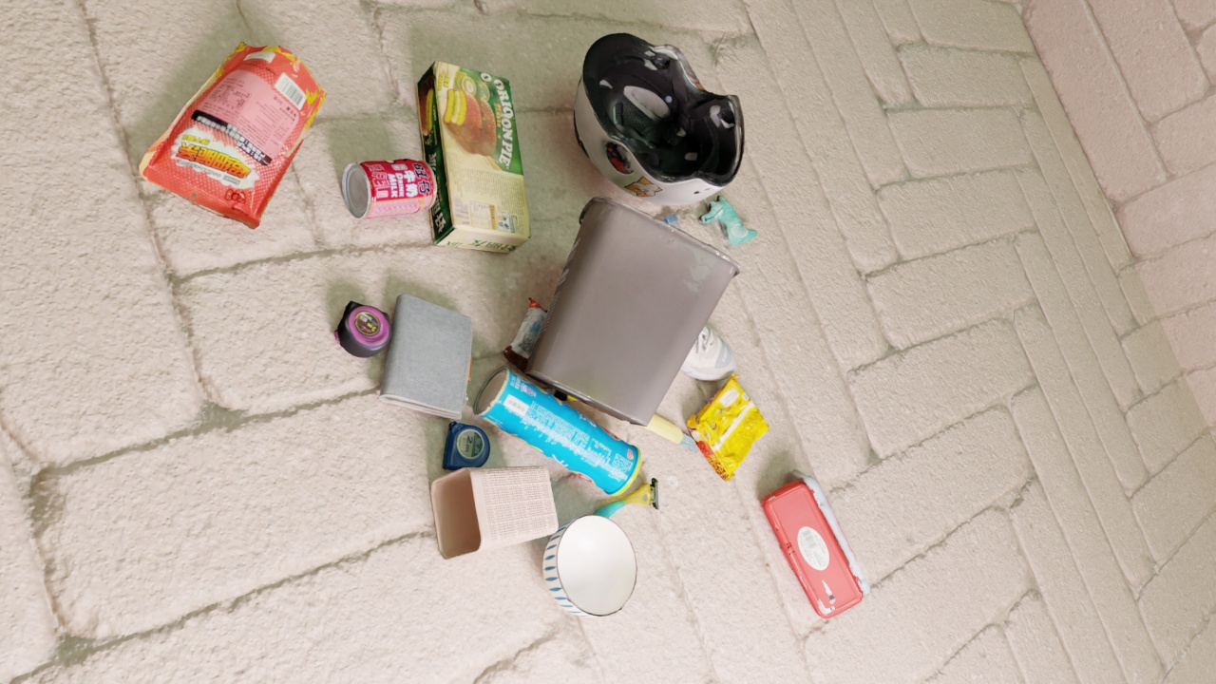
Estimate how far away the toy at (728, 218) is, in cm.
142.7
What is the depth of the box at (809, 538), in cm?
129.7
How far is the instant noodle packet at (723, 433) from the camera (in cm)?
126.8
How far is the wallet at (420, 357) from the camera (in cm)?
101.5
